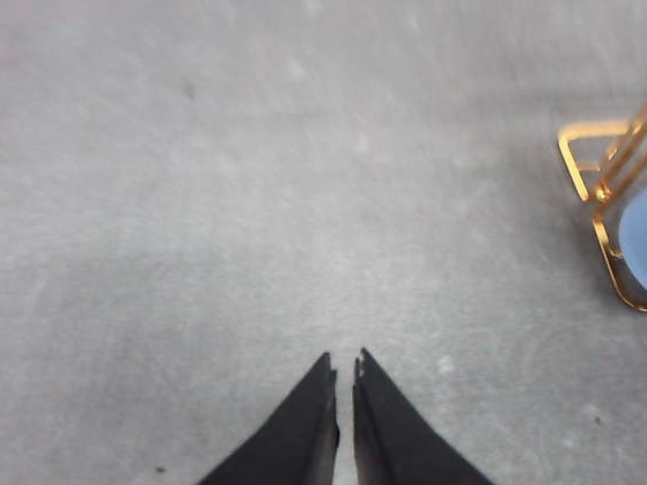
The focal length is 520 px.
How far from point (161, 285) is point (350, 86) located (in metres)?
0.196

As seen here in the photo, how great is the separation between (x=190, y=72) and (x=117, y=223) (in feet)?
0.442

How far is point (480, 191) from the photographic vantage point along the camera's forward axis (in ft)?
1.114

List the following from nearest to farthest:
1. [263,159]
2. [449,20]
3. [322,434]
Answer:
[322,434] → [263,159] → [449,20]

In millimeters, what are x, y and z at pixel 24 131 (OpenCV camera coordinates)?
(-202, -75, 367)

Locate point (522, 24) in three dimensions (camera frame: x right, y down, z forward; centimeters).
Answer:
(16.0, -17.5, 41.9)

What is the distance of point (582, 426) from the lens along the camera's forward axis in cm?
26.6

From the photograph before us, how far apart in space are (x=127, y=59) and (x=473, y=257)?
291 mm

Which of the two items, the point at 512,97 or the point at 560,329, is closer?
the point at 560,329

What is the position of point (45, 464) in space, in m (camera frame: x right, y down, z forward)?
(-0.134, 0.107, 0.261)

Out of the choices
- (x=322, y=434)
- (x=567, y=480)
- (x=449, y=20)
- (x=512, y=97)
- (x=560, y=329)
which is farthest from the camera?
(x=449, y=20)

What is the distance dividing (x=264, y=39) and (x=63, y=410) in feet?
0.959

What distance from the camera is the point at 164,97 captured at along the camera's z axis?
1.254ft

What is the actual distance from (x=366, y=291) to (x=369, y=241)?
0.034m

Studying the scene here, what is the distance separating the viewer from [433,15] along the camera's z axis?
1.394 ft

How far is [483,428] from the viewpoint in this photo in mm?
266

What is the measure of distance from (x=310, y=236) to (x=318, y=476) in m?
0.238

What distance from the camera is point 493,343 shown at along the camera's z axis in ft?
0.947

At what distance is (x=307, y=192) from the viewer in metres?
0.340

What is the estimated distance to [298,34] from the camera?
0.415 metres

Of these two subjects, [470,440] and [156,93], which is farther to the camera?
[156,93]

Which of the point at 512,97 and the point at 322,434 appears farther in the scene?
the point at 512,97

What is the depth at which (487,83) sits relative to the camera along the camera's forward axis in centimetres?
38.8
